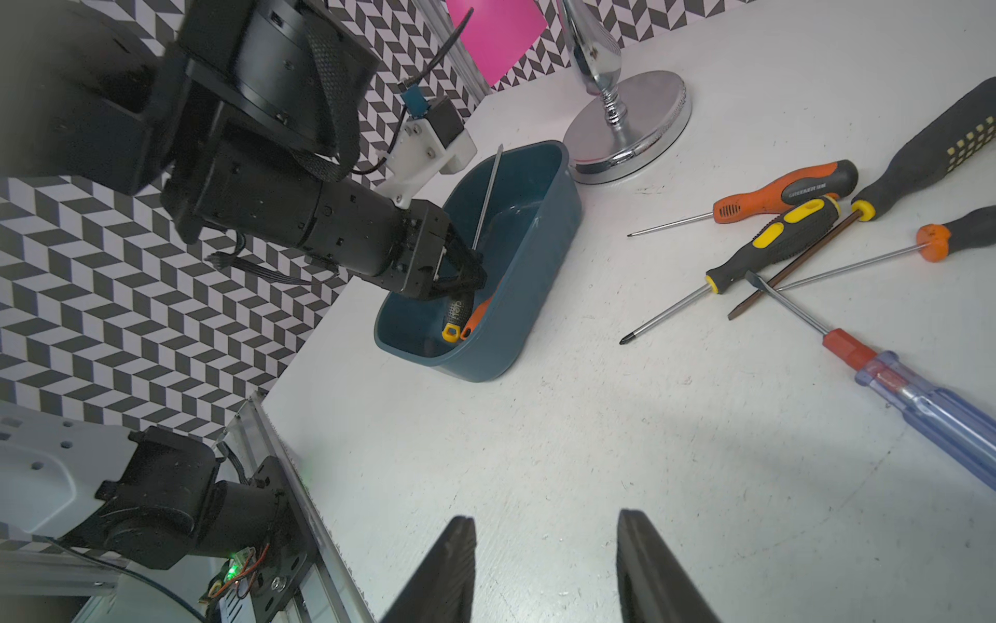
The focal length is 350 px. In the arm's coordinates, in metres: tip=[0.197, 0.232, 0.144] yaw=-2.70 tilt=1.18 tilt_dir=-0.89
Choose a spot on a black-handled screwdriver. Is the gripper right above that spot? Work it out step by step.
Black-handled screwdriver: pixel (800, 226)
Where the gripper would land: (524, 522)
Gap right in the picture ≈ 0.133 m
Gap up in the picture ≈ 0.159 m
Picture right, in the arm's axes = (cos(yaw), sin(yaw)) = (cos(-2.70), sin(-2.70)) = (-0.904, -0.427)
Picture up, in the arm's axes = (-sin(yaw), cos(yaw)) = (0.427, -0.904)
Move = gap right * picture right + gap up * picture up = 0.133 * (-0.904, -0.427) + 0.159 * (0.427, -0.904) = (-0.052, -0.201) m
Target = tip + move = (0.197, 0.232) + (-0.052, -0.201) = (0.145, 0.031) m
Distance to move = sqrt((-0.052)^2 + (-0.201)^2) = 0.208 m
Lined up (within 0.02 m)? 0.208 >= 0.02, so no
